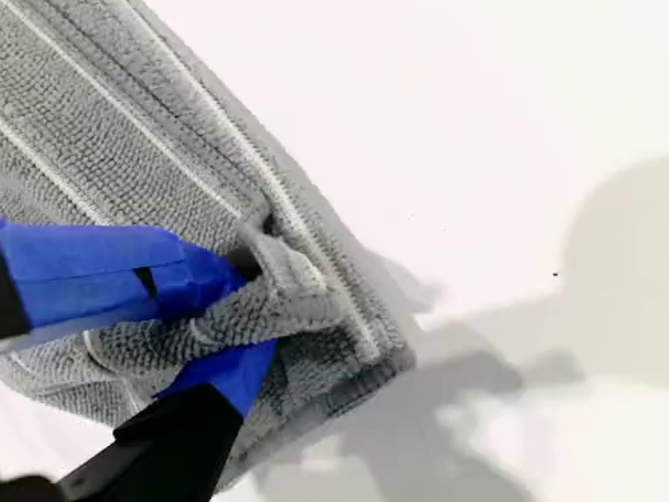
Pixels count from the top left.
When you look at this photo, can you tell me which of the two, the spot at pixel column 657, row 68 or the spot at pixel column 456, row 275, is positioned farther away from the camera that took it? spot at pixel column 456, row 275
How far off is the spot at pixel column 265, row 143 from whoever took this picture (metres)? 0.151
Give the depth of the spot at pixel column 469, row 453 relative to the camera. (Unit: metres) 0.160
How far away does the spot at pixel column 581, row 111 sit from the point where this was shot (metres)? 0.124
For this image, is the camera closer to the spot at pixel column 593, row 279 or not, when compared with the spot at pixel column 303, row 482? Yes.
